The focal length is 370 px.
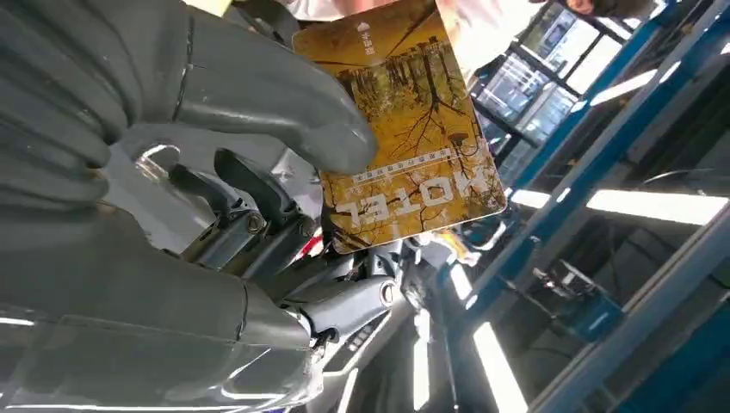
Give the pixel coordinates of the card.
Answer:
(405, 129)

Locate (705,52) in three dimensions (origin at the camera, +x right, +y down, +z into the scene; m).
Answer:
(2.646, -1.218, 2.877)

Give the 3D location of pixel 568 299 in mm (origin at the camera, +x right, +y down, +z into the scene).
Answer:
(958, 428, 1745)

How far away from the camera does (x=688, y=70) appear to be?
2.91m

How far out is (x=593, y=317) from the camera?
5.365 feet

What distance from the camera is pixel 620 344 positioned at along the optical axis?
1723 mm

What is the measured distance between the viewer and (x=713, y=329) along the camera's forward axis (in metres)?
1.40

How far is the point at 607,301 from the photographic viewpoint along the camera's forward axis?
1628mm

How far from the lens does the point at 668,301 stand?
1682mm

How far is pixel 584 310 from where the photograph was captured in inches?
65.96

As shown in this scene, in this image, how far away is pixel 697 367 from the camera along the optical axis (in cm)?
140.2
